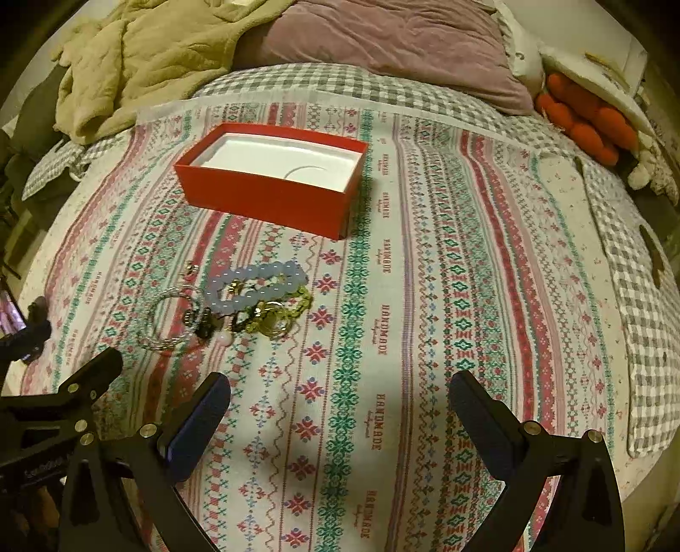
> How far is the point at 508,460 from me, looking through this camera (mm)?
56 millimetres.
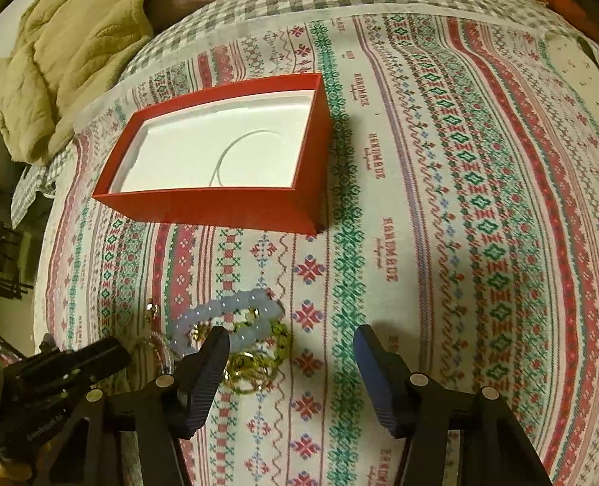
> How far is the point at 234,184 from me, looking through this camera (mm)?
149 millimetres.
